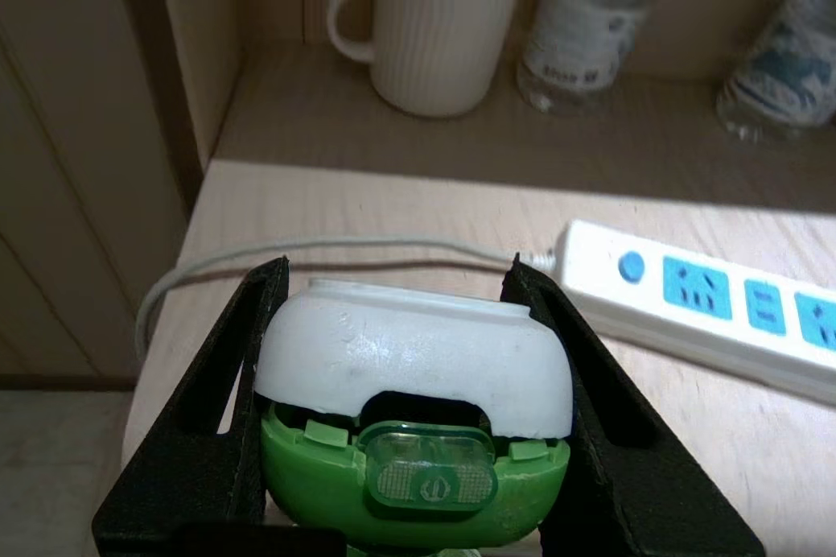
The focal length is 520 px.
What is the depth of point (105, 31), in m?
0.284
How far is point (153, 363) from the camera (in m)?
0.253
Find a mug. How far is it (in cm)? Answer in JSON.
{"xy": [432, 53], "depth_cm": 33.9}
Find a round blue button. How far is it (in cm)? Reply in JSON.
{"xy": [632, 264], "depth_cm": 26.6}
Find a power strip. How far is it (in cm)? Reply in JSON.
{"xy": [764, 327], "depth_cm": 25.1}
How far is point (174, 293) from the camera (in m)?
0.276
